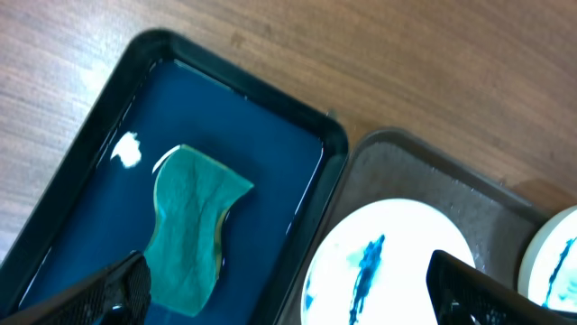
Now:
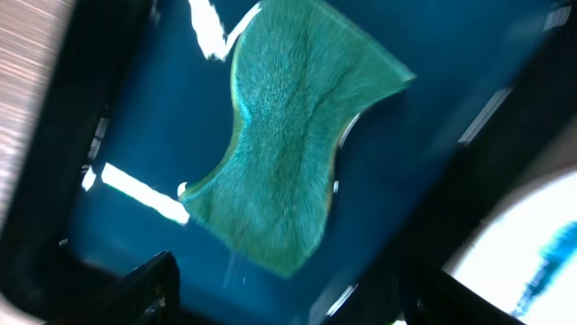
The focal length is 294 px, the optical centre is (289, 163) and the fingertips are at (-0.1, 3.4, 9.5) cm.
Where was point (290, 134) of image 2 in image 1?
[189, 223]
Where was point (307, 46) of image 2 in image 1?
[195, 175]
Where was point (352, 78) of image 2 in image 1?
[220, 189]
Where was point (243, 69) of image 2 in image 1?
[160, 190]
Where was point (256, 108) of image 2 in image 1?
[169, 210]
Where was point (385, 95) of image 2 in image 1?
[238, 196]
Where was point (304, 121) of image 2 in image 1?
[197, 214]
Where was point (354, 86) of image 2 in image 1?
[222, 193]
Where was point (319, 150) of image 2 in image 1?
[207, 230]
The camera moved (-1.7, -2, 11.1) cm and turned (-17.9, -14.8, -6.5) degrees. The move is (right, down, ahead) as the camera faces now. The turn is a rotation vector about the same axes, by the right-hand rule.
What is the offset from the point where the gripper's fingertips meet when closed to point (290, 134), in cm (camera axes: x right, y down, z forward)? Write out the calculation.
In image 1: (189, 223)
Lens distortion: small
With the camera's turn undone = (189, 223) rotated by (17.9, 14.8, 6.5) degrees = (269, 122)
Shift in x = 269 - 290 = -21 px
Pixels from centre = 269 - 289 = -20 px
Depth = (focal length * move right - pixels from centre * move ahead) / shift = (294 * (-1.7) - (-20) * 11.1) / (-21) = (-499.8 - (-222)) / (-21) = -277.8 / (-21) = 13.2 cm
Right of the camera = (x - centre x) * depth / focal length = (290 - 289) * 13.2 / 294 = 0.0 cm
Down from the camera = (y - centre y) * depth / focal length = (134 - 163) * 13.2 / 294 = -1.3 cm
Offset = (right, down, depth) - fingertips = (0.0, -1.3, 13.2) - (-0.1, 3.4, 9.5) = (0.1, -4.7, 3.7) cm
Would the fingertips close on that exact spot? no
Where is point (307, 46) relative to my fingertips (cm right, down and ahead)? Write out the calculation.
In image 1: (195, 175)
Lens distortion: small
With the camera's turn undone = (195, 175) rotated by (17.9, 14.8, 6.5) degrees = (277, 76)
Shift in x = 277 - 307 = -30 px
Pixels from centre = 277 - 289 = -12 px
Depth = (focal length * move right - pixels from centre * move ahead) / shift = (294 * (-1.7) - (-12) * 11.1) / (-30) = (-499.8 - (-133.2)) / (-30) = -366.6 / (-30) = 12.2 cm
Right of the camera = (x - centre x) * depth / focal length = (307 - 289) * 12.2 / 294 = 0.7 cm
Down from the camera = (y - centre y) * depth / focal length = (46 - 163) * 12.2 / 294 = -4.9 cm
Offset = (right, down, depth) - fingertips = (0.7, -4.9, 12.2) - (-0.1, 3.4, 9.5) = (0.8, -8.3, 2.7) cm
Would the fingertips close on that exact spot? no
